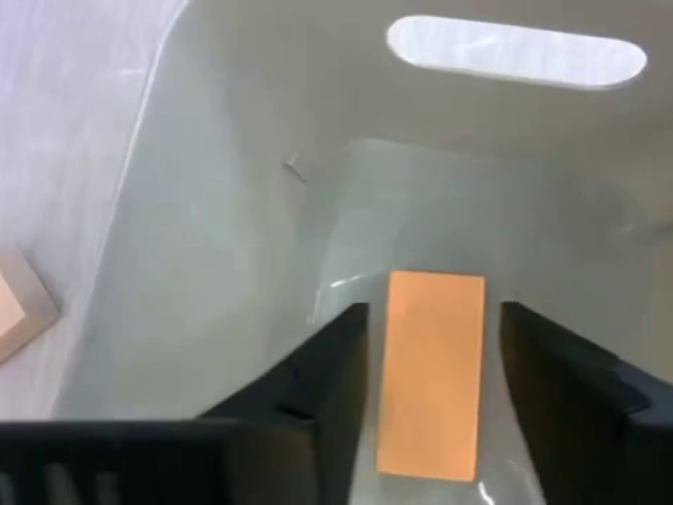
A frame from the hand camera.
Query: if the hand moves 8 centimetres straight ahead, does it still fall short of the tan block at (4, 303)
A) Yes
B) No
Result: B)
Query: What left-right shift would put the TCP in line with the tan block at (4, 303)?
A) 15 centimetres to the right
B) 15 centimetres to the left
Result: B)
